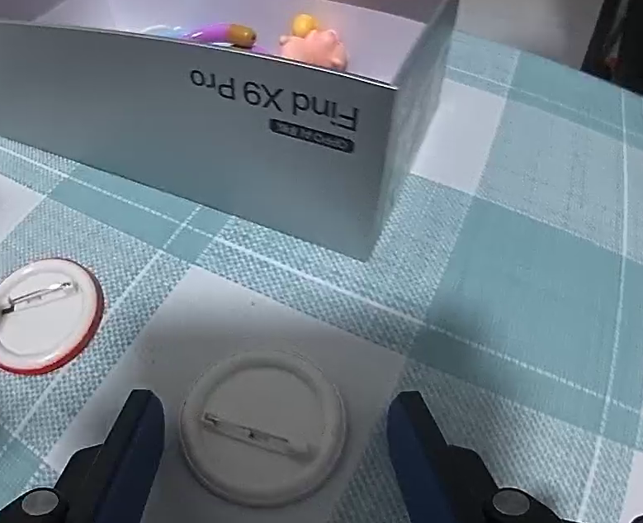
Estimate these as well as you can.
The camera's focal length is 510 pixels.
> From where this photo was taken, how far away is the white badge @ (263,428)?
The camera is 4.8 in from the white badge @ (263,428).
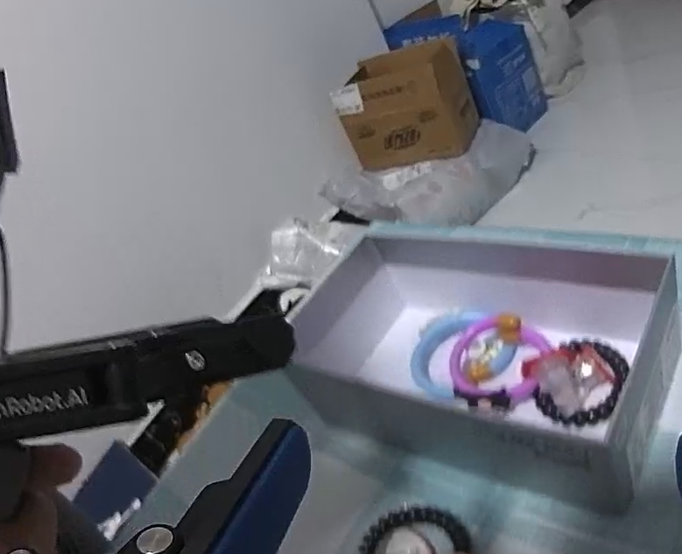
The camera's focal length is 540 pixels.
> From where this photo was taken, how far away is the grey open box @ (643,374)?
The camera is 6.8 in from the grey open box @ (643,374).
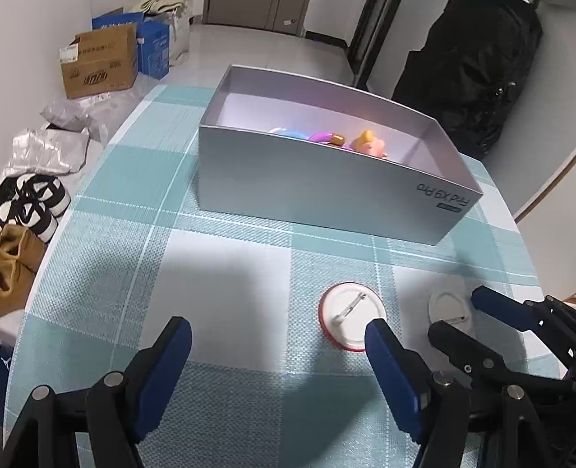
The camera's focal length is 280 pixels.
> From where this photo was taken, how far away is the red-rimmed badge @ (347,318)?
The camera is 5.8 in from the red-rimmed badge @ (347,318).
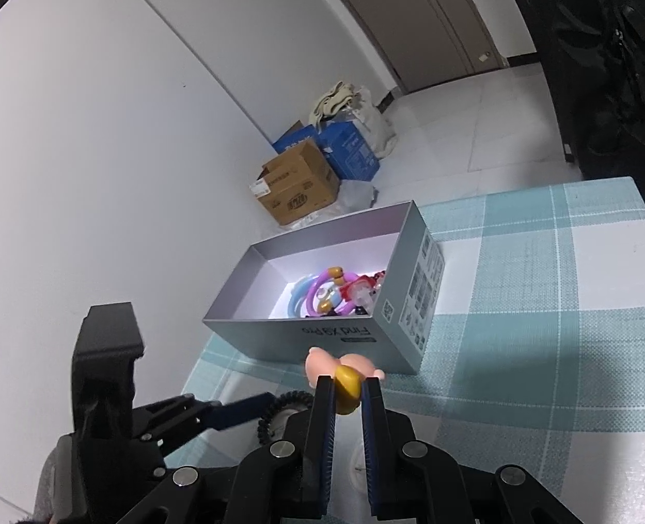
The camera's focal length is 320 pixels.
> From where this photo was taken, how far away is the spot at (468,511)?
The camera is 1.7 in from the spot at (468,511).
